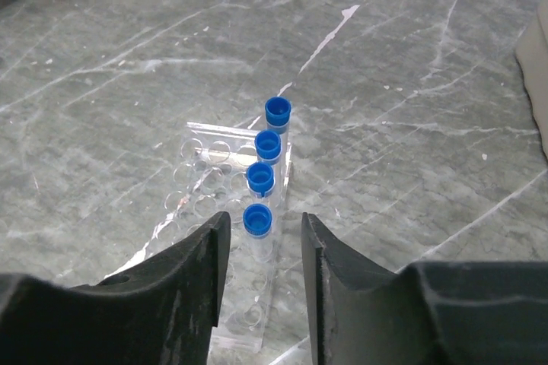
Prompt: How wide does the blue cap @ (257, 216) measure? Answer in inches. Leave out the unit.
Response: 0.5

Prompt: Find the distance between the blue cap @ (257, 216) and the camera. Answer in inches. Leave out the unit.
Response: 5.8

